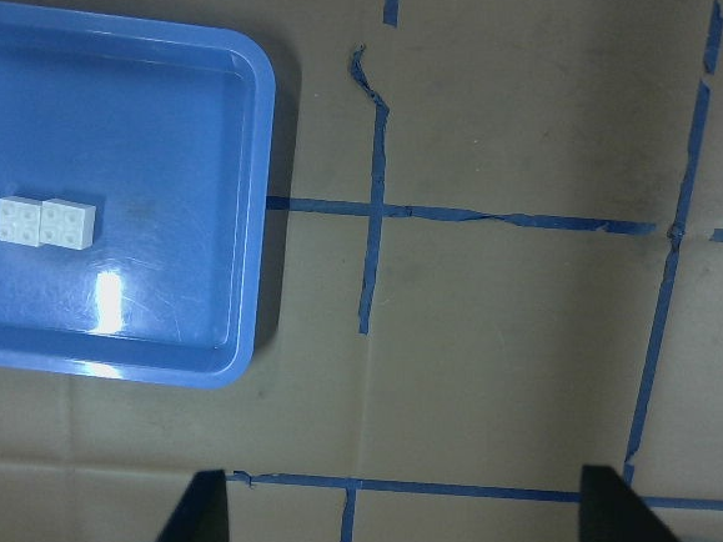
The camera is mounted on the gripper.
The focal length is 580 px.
depth of the tray near <144, 120>
(in cm) Reply in plain English. The depth is 43.4 cm.
What is the distance between the camera and point <134, 425>, in cm? Reply in plain English. Roughly 49.2 cm from the viewpoint.
Distance of the tray near <144, 120> relative to point <134, 425>, in cm? Reply in plain English. About 25.3 cm apart.
Tell me the distance between the camera and point <270, 326>. (in cm) Reply in plain English. Approximately 47.3 cm.
I want to know how far point <225, 119> is from the camera. (in cm) Reply in plain English. It's about 43.4 cm away.
What is the depth value of point <127, 109>, in cm? Reply in plain English. That's 43.1 cm.
Say the depth of point <241, 369>. (in cm) Reply in plain English. I'd estimate 44.7 cm.
Point <603, 186> is how far from the camera, in cm? Reply in plain English. That's 44.8 cm.
